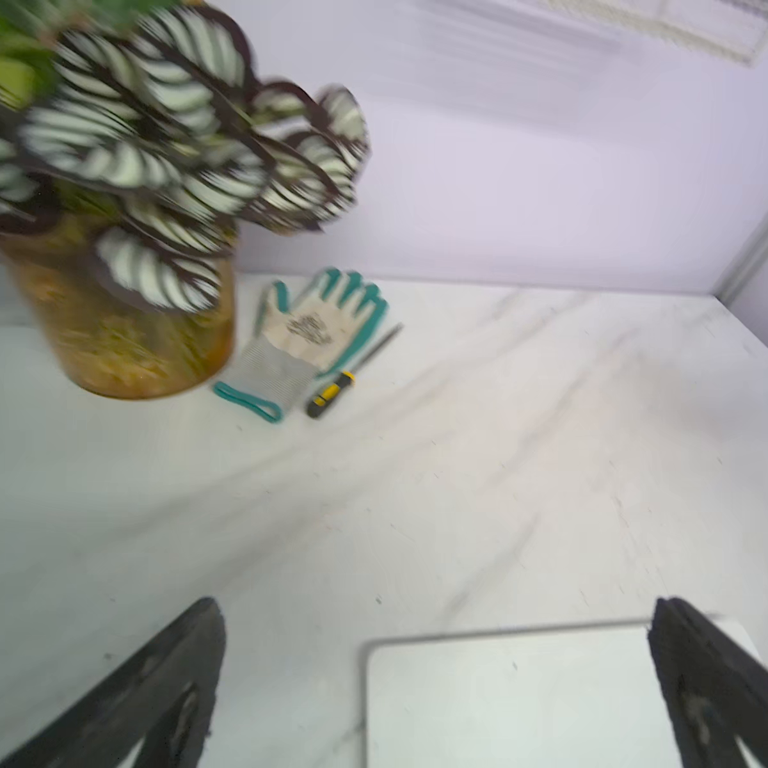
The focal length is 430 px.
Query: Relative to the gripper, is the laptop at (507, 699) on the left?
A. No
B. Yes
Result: A
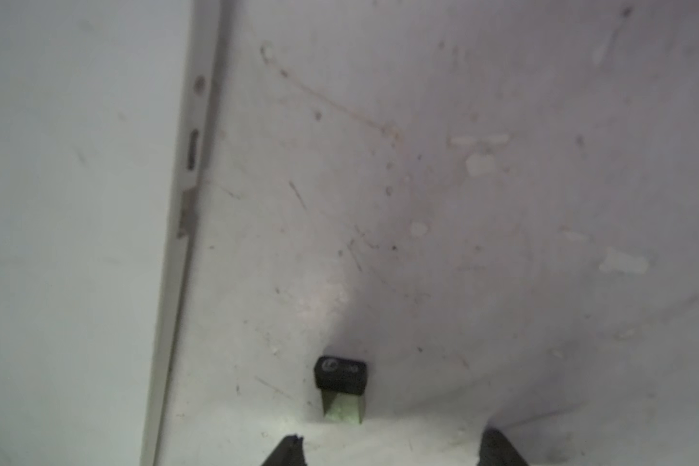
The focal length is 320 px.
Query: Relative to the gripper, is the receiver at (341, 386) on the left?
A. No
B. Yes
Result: B
